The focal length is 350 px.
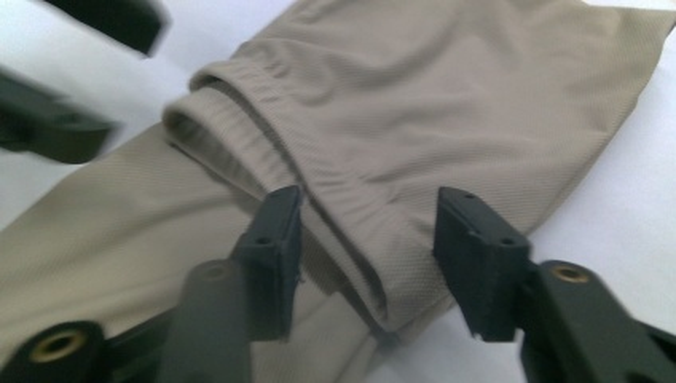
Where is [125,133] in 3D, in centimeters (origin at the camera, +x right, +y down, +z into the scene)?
(-10.0, -2.7, 16.2)

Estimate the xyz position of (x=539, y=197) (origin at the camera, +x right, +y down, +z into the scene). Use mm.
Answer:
(75, 2, 129)

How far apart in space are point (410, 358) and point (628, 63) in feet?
0.60

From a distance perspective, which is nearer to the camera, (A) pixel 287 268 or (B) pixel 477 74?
(A) pixel 287 268

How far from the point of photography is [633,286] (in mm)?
130

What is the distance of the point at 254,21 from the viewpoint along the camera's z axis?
205mm

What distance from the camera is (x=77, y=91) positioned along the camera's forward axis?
173mm

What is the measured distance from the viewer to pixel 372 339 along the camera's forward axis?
3.96 inches

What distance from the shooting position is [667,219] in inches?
5.74

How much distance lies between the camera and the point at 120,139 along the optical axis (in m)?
0.16

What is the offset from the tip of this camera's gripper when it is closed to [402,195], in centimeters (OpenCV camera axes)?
(1.6, -0.5, 1.9)

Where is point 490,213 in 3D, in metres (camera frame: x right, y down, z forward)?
(0.036, 0.005, 0.081)

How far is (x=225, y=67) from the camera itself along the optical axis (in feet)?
0.52

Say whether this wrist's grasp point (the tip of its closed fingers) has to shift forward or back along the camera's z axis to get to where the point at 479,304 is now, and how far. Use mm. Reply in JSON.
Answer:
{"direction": "back", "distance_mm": 39}

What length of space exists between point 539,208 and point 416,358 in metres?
0.07

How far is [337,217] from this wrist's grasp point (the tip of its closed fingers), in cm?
0.9

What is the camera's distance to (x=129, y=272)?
0.12 meters

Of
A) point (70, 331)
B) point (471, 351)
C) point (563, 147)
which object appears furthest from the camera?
point (563, 147)

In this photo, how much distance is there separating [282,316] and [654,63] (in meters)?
0.21

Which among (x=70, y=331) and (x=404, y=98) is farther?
(x=404, y=98)

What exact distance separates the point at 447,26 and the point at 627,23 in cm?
9.6

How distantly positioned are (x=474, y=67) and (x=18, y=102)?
0.18 metres

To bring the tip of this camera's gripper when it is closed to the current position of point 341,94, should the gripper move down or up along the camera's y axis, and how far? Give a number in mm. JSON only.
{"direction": "up", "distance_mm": 52}

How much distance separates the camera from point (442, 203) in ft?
0.29

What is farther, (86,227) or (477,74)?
(477,74)

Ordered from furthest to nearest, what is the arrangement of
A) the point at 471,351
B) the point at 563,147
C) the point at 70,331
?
1. the point at 563,147
2. the point at 471,351
3. the point at 70,331

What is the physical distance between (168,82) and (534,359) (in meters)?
0.19
